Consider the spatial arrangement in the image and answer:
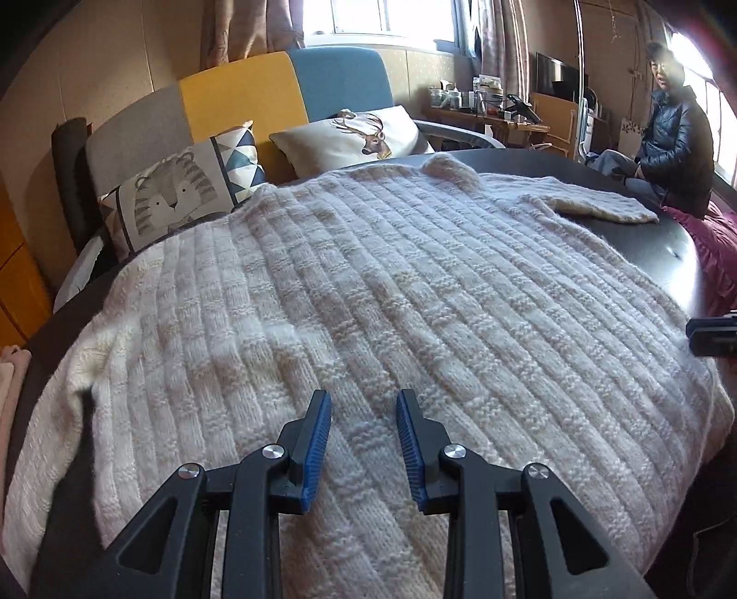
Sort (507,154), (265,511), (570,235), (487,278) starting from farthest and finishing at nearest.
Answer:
(507,154) → (570,235) → (487,278) → (265,511)

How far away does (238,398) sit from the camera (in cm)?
13.9

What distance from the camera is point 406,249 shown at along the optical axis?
0.677 feet

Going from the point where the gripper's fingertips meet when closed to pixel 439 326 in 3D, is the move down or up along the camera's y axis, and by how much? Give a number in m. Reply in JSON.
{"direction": "up", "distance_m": 0.032}

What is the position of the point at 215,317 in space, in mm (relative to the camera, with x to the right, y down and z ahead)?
(-103, -3, 179)

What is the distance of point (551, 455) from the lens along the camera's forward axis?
0.096m

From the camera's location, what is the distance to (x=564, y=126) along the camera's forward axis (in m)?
1.265

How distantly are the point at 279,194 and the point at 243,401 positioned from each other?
0.249 metres

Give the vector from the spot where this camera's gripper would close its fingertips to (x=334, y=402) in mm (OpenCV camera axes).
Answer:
(-13, 3, -3)

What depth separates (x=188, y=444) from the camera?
0.408 feet

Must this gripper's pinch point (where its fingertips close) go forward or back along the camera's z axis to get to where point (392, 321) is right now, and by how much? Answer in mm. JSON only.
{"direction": "forward", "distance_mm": 30}

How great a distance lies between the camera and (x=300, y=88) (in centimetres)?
68.8

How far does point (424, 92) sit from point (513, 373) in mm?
1609

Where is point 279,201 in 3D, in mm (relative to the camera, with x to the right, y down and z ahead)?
(-92, -133, 285)

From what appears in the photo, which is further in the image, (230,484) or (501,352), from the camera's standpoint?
(501,352)

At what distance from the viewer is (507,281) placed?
0.173 m

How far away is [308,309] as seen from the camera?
0.176 metres

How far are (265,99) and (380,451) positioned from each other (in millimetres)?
985

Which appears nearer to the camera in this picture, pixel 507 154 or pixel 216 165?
pixel 507 154

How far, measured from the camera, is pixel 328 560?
3.13 inches

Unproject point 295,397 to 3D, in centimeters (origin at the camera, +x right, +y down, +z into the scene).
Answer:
(-3.3, 3.7, 13.2)

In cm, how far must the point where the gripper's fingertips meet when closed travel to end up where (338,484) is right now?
4.4

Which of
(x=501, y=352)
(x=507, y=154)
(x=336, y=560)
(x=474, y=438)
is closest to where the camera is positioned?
(x=336, y=560)

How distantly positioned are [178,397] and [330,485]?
11.4cm

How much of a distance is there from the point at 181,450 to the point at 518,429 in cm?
17.3

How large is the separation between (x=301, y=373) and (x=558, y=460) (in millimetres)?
133

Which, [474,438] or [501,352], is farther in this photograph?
[501,352]
